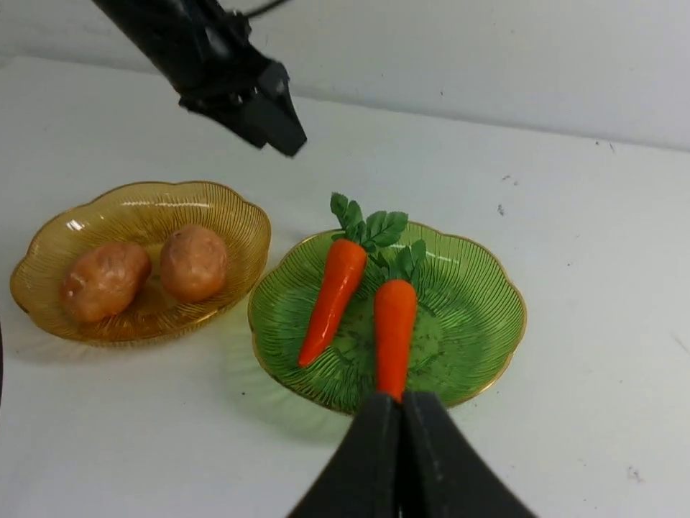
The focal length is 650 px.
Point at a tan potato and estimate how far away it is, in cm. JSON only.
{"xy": [107, 275], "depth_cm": 55.1}
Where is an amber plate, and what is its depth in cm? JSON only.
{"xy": [136, 214], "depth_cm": 64.8}
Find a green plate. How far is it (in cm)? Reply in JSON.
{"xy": [471, 319], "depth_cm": 57.7}
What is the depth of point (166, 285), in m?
0.570
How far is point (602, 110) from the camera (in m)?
0.781
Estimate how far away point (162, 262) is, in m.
0.573
